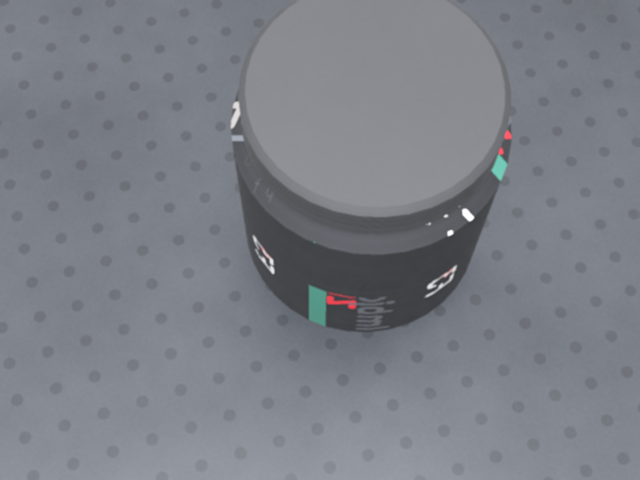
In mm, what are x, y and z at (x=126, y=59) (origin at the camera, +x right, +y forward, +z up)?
(-74, 396, 69)

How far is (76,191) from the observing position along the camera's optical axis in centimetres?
37.4

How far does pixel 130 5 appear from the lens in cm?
40.5

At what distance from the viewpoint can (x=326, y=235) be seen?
0.928 feet

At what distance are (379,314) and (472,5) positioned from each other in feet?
0.470

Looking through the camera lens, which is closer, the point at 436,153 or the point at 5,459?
the point at 436,153

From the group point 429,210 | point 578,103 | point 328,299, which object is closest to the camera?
point 429,210

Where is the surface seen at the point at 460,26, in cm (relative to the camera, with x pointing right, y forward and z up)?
(3.9, 28.8, 5.9)

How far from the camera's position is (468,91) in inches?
11.03

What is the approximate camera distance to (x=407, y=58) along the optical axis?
0.284m

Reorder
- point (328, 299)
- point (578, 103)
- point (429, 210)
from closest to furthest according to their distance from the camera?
point (429, 210)
point (328, 299)
point (578, 103)

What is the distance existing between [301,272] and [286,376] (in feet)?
0.170

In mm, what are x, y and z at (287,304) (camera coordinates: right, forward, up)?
(-11, 349, -22)

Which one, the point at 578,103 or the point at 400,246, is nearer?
the point at 400,246

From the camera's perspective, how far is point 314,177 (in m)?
0.270

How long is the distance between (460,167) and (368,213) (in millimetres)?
27

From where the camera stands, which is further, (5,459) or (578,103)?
(578,103)

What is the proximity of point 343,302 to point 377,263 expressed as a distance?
3.6 centimetres

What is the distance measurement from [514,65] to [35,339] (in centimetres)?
20.3

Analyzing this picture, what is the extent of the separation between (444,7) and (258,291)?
0.122m

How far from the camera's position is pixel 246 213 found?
0.318 m

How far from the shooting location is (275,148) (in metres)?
0.273

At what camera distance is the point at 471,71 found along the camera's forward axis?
0.283m
